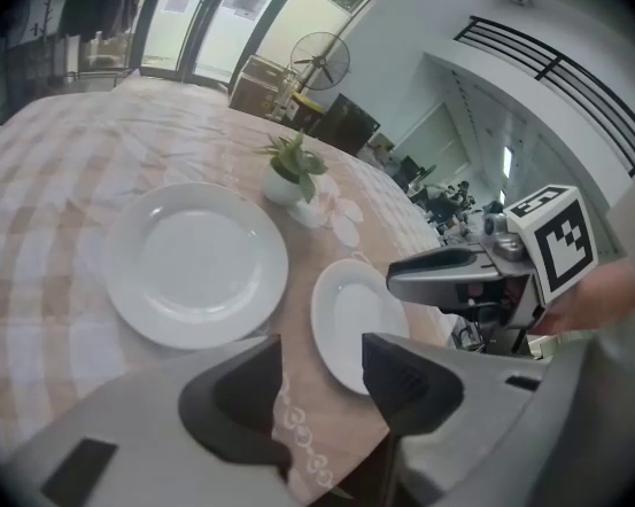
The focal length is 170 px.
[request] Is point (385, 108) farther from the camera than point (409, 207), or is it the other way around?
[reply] point (385, 108)
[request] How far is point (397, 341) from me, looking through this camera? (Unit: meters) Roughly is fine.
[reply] 0.07
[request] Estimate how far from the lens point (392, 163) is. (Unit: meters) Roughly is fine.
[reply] 3.05
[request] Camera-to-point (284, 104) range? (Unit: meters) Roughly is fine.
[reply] 1.76
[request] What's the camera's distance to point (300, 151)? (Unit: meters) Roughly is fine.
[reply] 0.15
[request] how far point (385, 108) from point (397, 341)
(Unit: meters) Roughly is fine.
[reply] 3.72
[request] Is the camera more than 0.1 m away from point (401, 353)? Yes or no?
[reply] No
